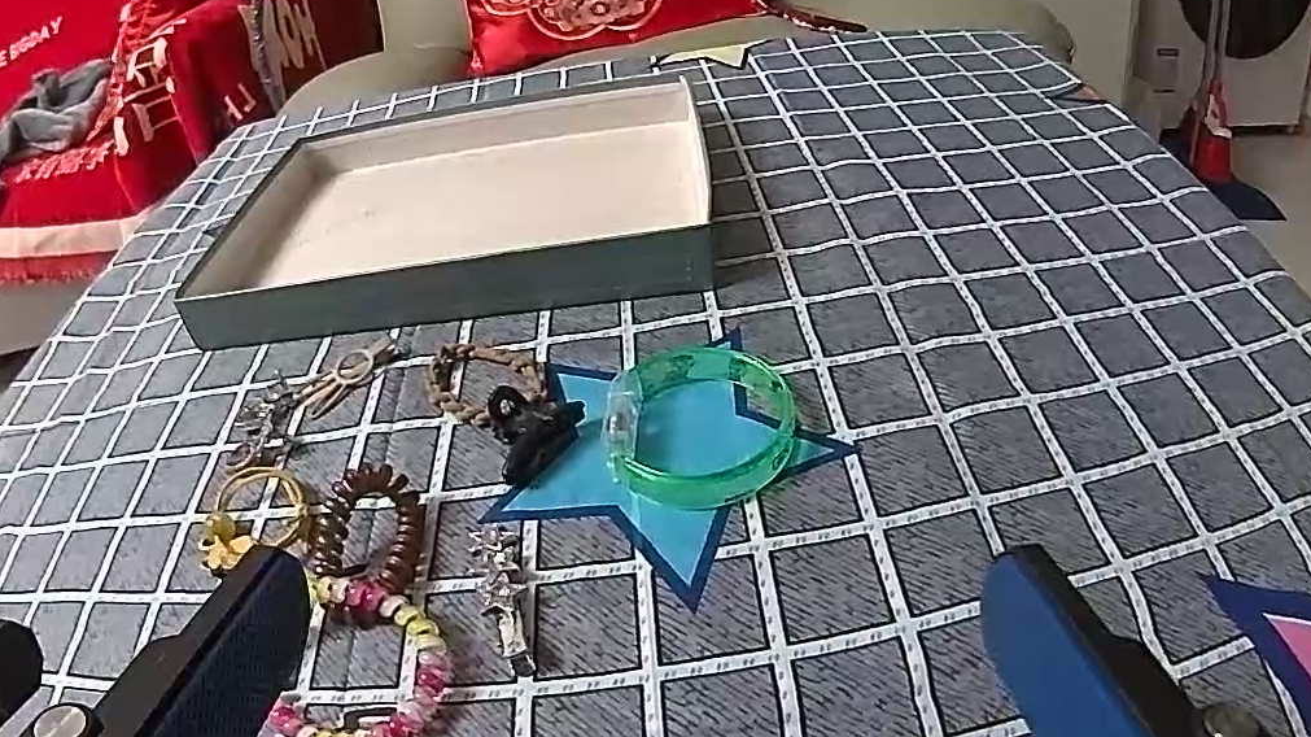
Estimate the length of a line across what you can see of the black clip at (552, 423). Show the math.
Real span ≈ 3.4 cm
Endpoints: (499, 440), (582, 415)
Span in the image = sqrt((582 - 499)^2 + (440 - 415)^2) = 87 px
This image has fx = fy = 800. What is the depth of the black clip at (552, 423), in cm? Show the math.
Distance = focal length * real span / span in the image = 800 * 3.4 / 87 = 31.3 cm
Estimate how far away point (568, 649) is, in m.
0.238
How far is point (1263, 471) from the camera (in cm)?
23.6
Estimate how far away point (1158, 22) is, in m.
1.373
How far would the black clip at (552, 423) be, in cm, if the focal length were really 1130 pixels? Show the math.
Distance = focal length * real span / span in the image = 1130 * 3.4 / 87 = 44.2 cm
